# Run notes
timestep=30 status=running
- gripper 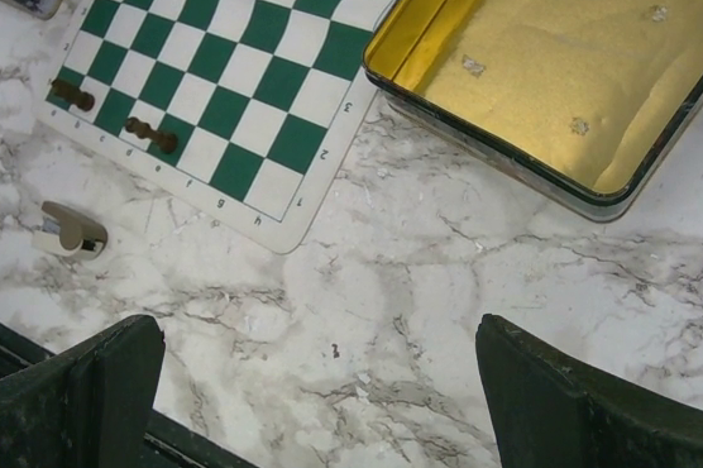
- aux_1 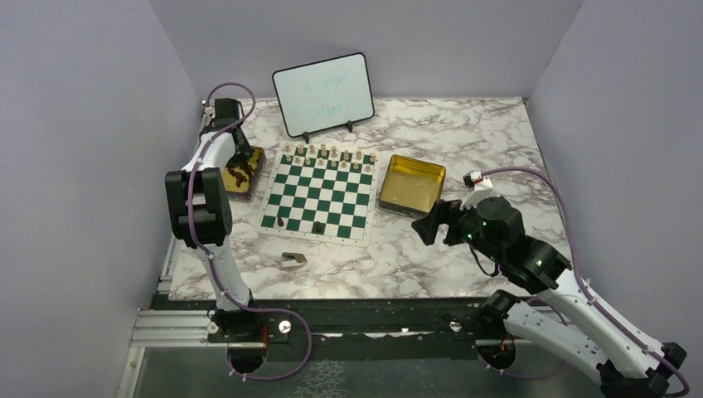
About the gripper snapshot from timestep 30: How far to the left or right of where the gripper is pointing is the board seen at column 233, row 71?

7.5 cm left.

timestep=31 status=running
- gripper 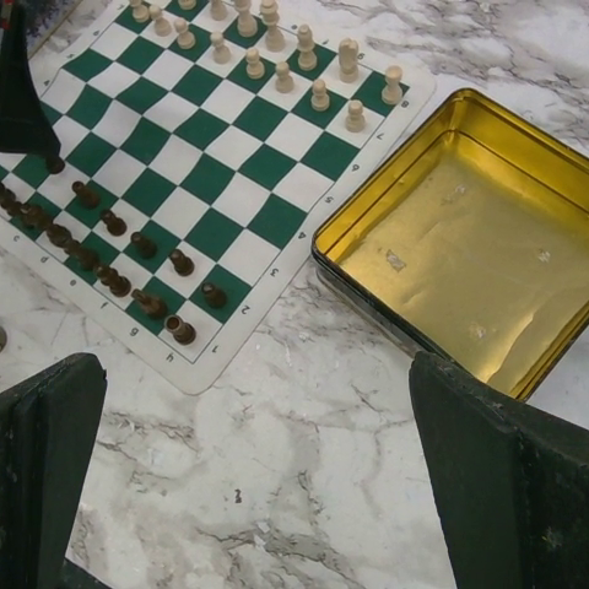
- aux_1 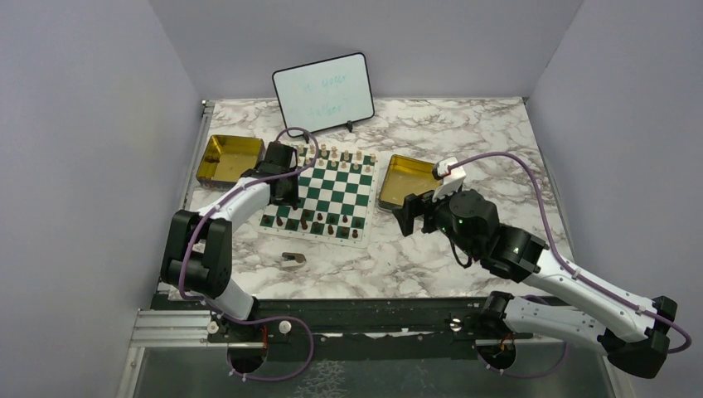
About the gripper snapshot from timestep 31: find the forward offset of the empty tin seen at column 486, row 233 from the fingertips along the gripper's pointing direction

21.1 cm.

